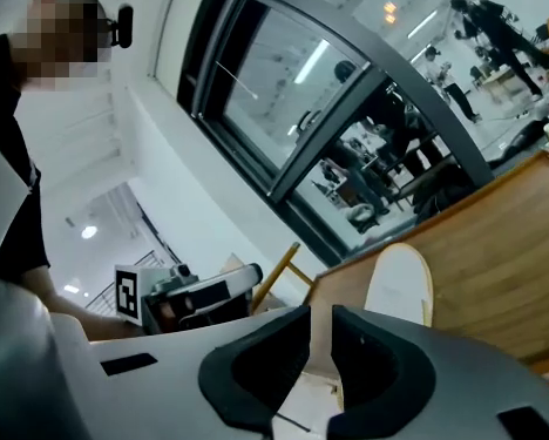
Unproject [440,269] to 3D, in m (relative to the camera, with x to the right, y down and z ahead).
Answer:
(0.228, 0.071, 0.176)

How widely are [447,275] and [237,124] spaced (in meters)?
1.345

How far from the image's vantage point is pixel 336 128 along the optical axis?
626mm

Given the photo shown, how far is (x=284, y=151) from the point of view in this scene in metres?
1.041

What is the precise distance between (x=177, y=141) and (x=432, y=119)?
4.204ft

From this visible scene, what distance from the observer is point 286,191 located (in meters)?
0.996

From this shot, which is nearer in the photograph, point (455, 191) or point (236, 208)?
point (455, 191)

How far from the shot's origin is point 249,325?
80mm

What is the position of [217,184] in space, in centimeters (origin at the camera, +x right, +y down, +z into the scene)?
(-32.7, -19.8, 101.6)

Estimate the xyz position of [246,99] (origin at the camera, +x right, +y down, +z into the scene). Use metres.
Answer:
(-0.198, -0.745, 1.006)

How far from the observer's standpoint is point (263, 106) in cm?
95.7

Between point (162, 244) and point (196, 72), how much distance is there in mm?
5726

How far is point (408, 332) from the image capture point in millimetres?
57

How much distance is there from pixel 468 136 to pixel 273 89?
3.026 ft

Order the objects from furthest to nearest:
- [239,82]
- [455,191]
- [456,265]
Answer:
[239,82]
[455,191]
[456,265]

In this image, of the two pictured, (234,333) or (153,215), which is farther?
(153,215)

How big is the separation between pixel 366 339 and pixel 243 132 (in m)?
1.316

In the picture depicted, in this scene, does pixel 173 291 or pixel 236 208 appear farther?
pixel 236 208

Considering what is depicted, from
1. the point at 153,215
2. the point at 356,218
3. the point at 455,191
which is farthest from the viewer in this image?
the point at 153,215

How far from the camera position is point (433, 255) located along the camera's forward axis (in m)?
0.205

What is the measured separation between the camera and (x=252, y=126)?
109.2cm

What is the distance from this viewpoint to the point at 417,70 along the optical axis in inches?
12.60

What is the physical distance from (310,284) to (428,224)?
0.385 meters
